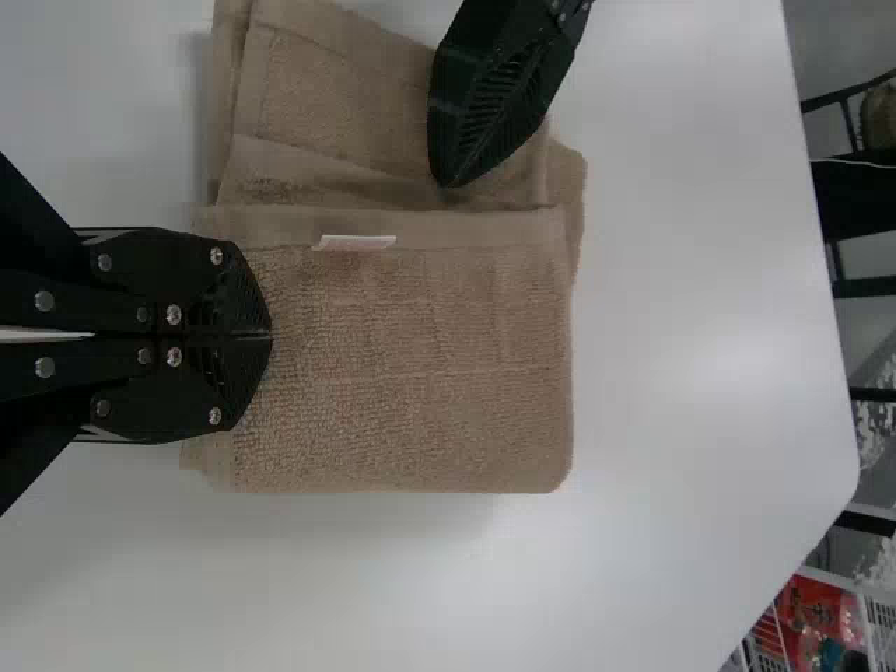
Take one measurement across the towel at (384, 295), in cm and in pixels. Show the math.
True size ≈ 21.1 cm
Edges: (375, 489), (397, 36)
Size in the image = √((397 − 375)² + (489 − 36)²) = 454 px
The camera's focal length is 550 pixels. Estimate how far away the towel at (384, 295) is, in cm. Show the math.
Depth = focal length × true size / size in the image = 550 × 21.1 / 454 = 25.6 cm
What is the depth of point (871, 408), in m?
2.79
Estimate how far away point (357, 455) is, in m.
0.23
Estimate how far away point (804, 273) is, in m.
0.54
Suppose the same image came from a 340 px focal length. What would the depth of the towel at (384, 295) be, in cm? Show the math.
Depth = focal length × true size / size in the image = 340 × 21.1 / 454 = 15.8 cm
